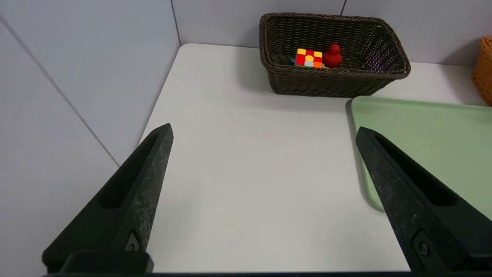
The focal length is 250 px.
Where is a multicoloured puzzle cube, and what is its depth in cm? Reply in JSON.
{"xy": [308, 57], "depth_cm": 53.1}
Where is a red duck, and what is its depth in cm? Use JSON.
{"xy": [332, 57], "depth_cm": 58.8}
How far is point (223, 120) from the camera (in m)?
0.517
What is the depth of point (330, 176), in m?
0.447
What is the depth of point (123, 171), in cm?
8.7
